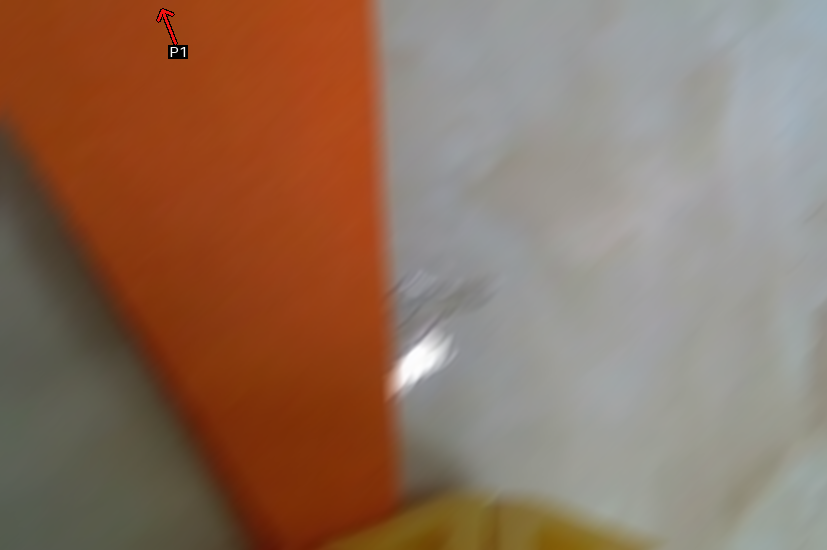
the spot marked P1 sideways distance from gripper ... 25 mm to the left.
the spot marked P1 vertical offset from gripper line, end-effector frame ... 57 mm up.
